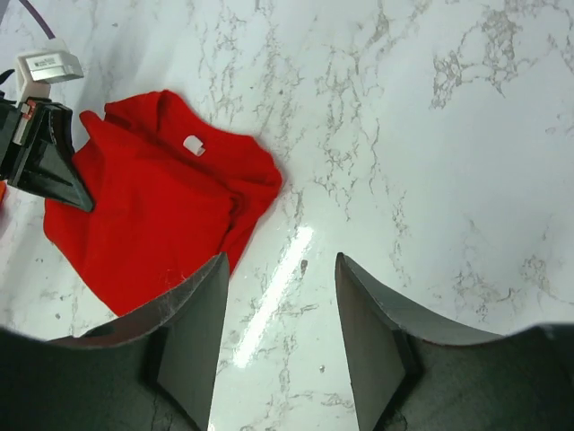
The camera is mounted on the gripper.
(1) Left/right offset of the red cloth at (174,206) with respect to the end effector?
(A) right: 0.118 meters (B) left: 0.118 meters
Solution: B
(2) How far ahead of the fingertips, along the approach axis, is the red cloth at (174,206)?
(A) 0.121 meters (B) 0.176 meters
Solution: B
